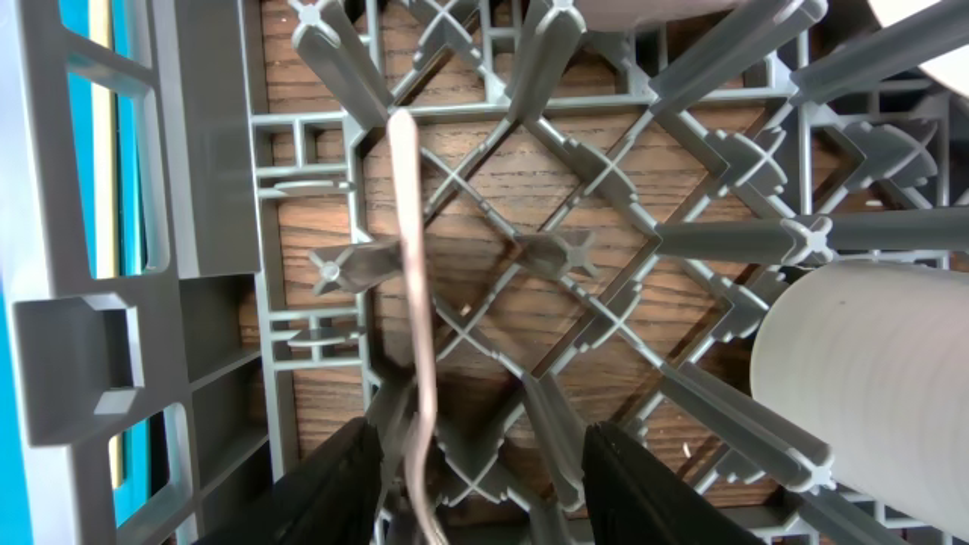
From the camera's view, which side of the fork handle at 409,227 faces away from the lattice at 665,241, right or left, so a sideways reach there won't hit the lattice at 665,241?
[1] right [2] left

[2]

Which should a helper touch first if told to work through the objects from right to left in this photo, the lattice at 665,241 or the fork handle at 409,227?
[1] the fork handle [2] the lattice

[2]

